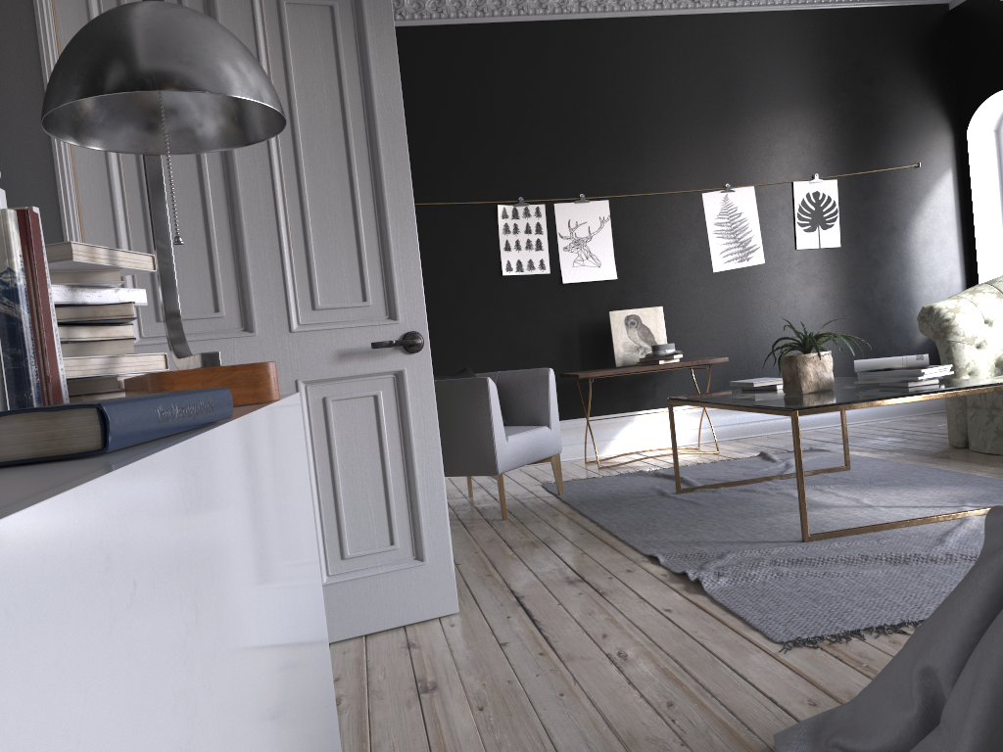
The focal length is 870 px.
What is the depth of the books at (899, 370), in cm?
410.1
